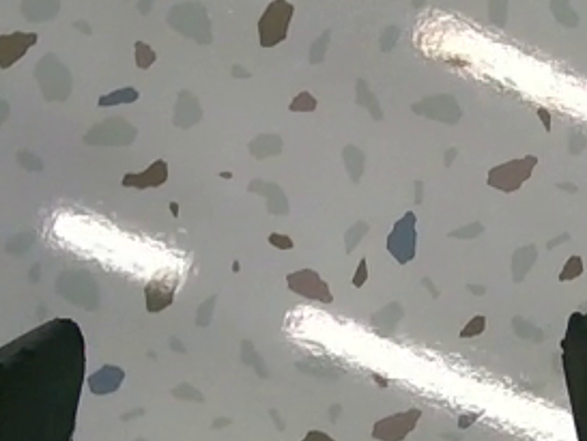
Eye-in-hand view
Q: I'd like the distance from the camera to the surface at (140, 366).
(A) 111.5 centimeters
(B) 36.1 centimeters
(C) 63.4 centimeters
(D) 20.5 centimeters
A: B
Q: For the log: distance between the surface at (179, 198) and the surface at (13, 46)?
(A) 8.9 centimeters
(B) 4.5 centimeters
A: A
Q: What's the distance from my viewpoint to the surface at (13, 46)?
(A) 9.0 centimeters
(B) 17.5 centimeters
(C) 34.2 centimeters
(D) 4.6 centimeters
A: C
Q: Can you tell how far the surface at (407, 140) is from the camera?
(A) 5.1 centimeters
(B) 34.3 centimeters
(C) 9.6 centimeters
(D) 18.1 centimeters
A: B
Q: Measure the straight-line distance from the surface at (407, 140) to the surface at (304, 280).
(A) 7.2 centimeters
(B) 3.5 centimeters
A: A
